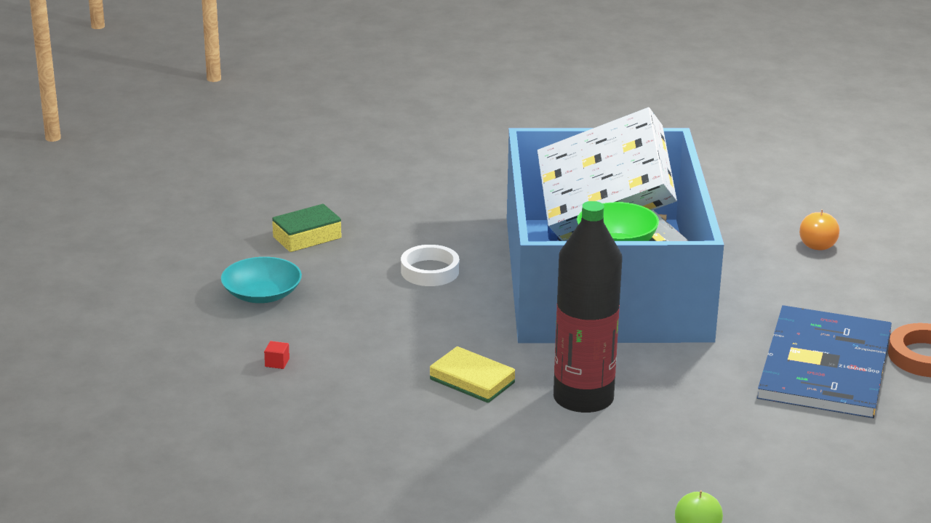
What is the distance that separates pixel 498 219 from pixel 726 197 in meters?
0.41

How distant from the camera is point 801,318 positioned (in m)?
2.83

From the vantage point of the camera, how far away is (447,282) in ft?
9.68

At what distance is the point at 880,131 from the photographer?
3458 millimetres

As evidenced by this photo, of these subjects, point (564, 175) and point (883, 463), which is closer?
point (883, 463)

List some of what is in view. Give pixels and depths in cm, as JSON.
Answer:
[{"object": "sponge", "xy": [306, 227], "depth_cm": 302.7}, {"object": "bottle", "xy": [588, 315], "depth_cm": 255.4}]

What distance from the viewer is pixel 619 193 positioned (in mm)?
2885

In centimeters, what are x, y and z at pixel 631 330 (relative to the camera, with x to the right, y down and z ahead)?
(25.1, 10.5, 278.8)

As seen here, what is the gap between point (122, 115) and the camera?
11.428 ft

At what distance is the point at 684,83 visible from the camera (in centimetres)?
364.1

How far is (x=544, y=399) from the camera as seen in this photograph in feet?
8.73

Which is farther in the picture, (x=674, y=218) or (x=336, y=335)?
(x=674, y=218)

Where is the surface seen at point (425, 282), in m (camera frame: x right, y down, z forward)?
(-0.063, 0.033, 2.937)

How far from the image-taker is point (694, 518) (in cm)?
235.3

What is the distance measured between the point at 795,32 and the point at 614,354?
1481 millimetres

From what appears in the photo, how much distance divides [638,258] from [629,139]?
276mm

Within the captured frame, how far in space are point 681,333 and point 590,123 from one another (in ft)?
2.57
